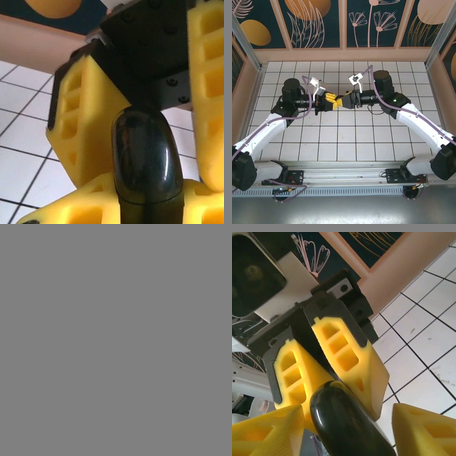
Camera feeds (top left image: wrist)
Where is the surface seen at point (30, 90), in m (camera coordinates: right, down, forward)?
(-0.197, -0.053, 0.666)

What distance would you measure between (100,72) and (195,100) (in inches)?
2.28

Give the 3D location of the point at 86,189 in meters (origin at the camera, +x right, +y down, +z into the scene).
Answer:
(-0.007, 0.023, 0.081)

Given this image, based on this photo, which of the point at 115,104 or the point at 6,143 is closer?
the point at 115,104

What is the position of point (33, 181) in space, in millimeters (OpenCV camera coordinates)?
(-128, 114, 458)

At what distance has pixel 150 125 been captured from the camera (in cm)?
7.7

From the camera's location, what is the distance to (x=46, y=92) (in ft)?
2.210

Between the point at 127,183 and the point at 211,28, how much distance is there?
6.1 cm

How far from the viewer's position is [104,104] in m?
0.122

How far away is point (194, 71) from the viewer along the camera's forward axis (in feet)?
0.272

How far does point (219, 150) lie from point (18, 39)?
0.795 m

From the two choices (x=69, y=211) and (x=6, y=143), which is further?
(x=6, y=143)

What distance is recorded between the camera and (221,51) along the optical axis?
0.083m

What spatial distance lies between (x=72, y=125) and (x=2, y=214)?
0.349 metres

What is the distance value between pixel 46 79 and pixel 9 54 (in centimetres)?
16.9

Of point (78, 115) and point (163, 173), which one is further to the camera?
point (78, 115)

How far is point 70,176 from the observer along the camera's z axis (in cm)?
10.4

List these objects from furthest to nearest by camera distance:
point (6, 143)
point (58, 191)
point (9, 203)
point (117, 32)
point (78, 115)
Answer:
point (6, 143)
point (58, 191)
point (9, 203)
point (117, 32)
point (78, 115)

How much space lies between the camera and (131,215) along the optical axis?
0.072 metres

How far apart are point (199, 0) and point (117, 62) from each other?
0.191ft

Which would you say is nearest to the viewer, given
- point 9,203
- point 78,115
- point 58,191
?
point 78,115

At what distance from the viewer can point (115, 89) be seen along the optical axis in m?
0.133

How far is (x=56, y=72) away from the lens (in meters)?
0.140
